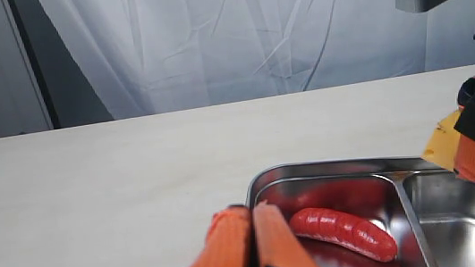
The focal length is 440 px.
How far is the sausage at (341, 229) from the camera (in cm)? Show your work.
Actual span: about 9.3 cm
Edge pixels: (294, 215), (396, 247)
Span in the image = sqrt((396 - 294)^2 + (247 - 215)^2) = 107 px
Depth = focal length * actual span / span in the image = 440 * 9.3 / 107 = 38.2 cm
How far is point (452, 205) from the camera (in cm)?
40.9
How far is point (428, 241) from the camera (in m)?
0.392
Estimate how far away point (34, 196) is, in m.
0.532
